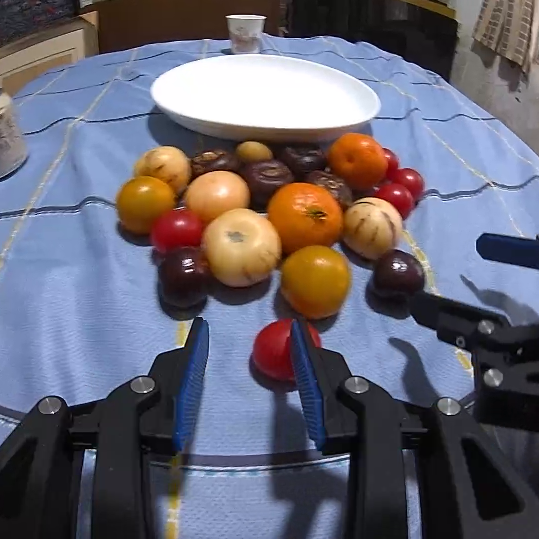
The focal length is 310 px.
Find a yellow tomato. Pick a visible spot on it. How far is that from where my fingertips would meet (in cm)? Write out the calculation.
Where the fingertips would meet: pixel (247, 331), depth ≈ 13.1 cm
Yellow tomato: pixel (316, 282), depth ≈ 14.6 cm
Forward = object depth - fingertip depth = 14.6 - 13.1 = 1.5 cm
Right of the fingertips ≈ 3.3 cm
Down from the fingertips ≈ -2.0 cm
Distance = √(forward² + right² + down²) = √(1.5² + 3.3² + (-2.0)²) = 4.1 cm
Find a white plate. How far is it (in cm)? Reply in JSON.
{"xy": [202, 120], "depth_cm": 23.9}
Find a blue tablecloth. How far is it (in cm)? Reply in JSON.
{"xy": [26, 297], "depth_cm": 16.2}
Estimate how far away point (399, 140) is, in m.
0.309
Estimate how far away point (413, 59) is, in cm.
137.4
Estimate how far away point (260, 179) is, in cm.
21.6
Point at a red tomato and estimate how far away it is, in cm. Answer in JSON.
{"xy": [276, 355], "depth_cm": 12.7}
